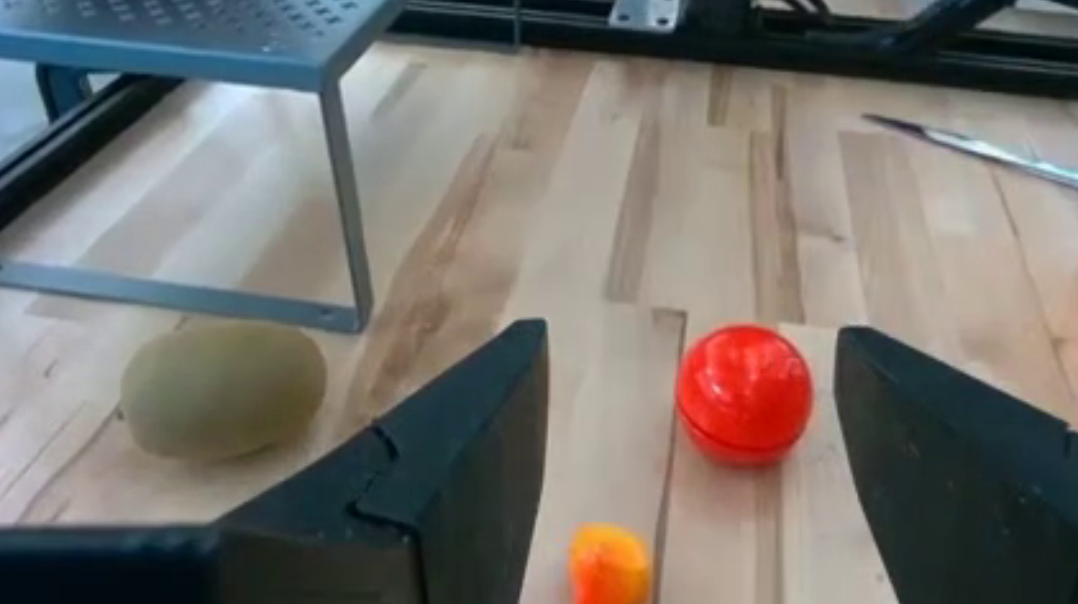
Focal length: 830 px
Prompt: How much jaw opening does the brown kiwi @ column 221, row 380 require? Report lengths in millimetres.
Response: Somewhere near 49 millimetres.

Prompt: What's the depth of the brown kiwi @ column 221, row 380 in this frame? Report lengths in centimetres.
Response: That's 29.9 centimetres.

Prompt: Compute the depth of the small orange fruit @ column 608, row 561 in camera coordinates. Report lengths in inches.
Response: Estimated at 10.5 inches.

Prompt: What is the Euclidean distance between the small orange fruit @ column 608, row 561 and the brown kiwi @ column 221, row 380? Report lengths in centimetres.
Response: Straight line: 15.3 centimetres.

